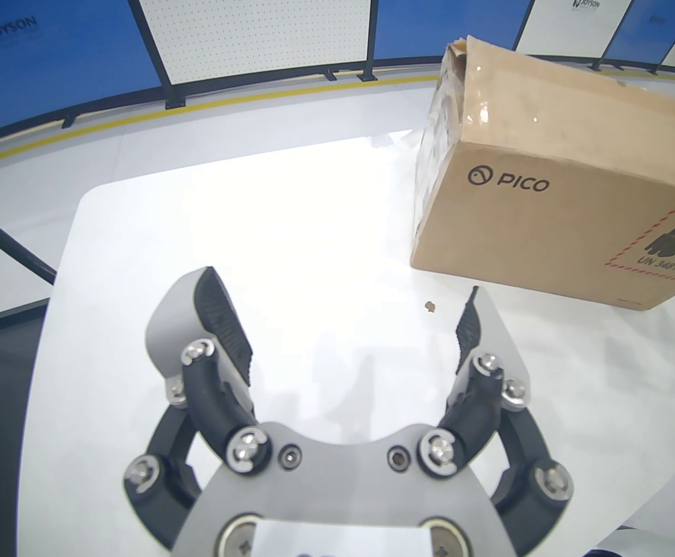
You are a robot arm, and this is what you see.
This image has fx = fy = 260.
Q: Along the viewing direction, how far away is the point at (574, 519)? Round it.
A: 0.18 m.
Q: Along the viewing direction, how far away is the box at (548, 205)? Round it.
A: 0.21 m.
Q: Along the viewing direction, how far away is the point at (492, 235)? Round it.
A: 0.25 m.
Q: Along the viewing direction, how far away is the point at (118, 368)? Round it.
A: 0.25 m.
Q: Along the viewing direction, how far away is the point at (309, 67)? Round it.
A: 1.97 m.
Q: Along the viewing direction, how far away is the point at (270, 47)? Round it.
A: 1.78 m.
